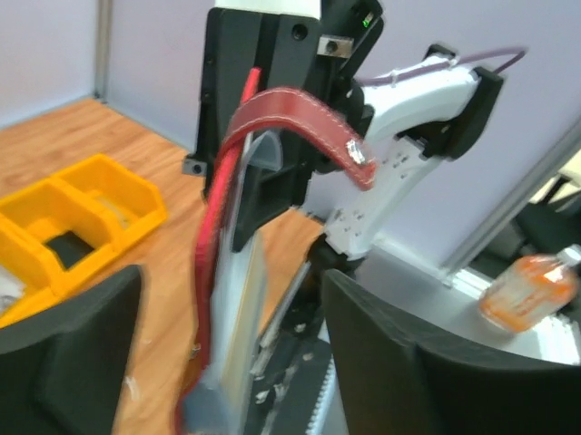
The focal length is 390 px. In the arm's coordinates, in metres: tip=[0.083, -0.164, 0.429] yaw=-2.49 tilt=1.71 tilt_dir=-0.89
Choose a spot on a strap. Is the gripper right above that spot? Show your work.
Strap: pixel (282, 108)
Going straight down, the gripper lands at: (230, 270)
Error right in the picture ≈ 0.000 m
Error up in the picture ≈ 0.010 m
Picture right, in the arm's axes = (cos(yaw), sin(yaw)) = (cos(-2.49), sin(-2.49)) = (-0.795, -0.606)
Picture up, in the arm's axes = (-sin(yaw), cos(yaw)) = (0.606, -0.795)
Move = error right · picture right + error up · picture up = 0.000 · (-0.795, -0.606) + 0.010 · (0.606, -0.795) = (0.006, -0.008) m
New position = tip + move = (0.083, -0.164) + (0.006, -0.008) = (0.089, -0.172) m
Length of the move = √(0.006² + (-0.008)²) = 0.010 m
Lined up (within 0.02 m)? 0.010 < 0.02, so yes
